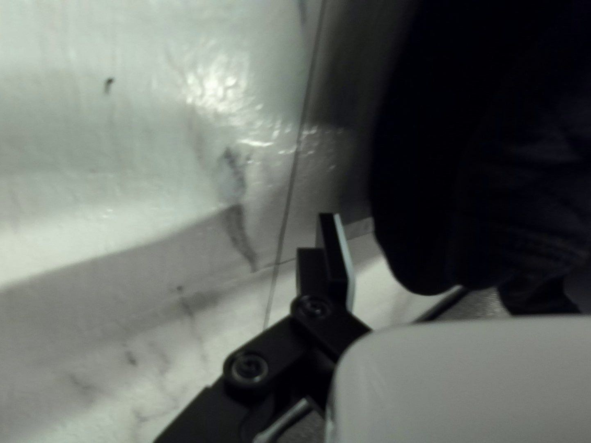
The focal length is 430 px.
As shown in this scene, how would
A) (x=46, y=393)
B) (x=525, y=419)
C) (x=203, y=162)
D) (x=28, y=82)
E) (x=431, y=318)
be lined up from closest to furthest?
1. (x=525, y=419)
2. (x=28, y=82)
3. (x=203, y=162)
4. (x=46, y=393)
5. (x=431, y=318)

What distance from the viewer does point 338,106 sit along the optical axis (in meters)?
0.168

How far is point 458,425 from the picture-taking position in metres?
0.064

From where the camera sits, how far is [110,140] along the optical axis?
124 mm

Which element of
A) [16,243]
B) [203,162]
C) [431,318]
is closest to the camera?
[16,243]

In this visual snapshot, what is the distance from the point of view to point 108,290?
0.516ft

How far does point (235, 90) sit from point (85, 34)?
4.7 centimetres

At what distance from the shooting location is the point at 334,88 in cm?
16.2

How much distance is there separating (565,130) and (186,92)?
4.17 inches

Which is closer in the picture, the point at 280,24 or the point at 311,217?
the point at 280,24

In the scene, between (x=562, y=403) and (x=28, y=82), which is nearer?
(x=562, y=403)

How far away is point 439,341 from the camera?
77 mm

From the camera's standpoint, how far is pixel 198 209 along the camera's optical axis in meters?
0.159

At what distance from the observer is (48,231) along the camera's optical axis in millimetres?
130

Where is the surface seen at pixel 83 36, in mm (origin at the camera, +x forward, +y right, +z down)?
(105, -52, -46)

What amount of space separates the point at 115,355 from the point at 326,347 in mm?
124

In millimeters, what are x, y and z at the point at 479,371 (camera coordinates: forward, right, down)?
(72, 30, 25)

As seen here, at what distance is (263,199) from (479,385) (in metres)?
0.120

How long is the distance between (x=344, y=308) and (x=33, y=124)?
93 millimetres

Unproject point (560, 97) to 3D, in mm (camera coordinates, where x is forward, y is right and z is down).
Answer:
(116, 69, -32)

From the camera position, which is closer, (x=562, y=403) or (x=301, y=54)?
(x=562, y=403)

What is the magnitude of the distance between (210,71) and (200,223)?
58 mm

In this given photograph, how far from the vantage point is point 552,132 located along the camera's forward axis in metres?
0.119
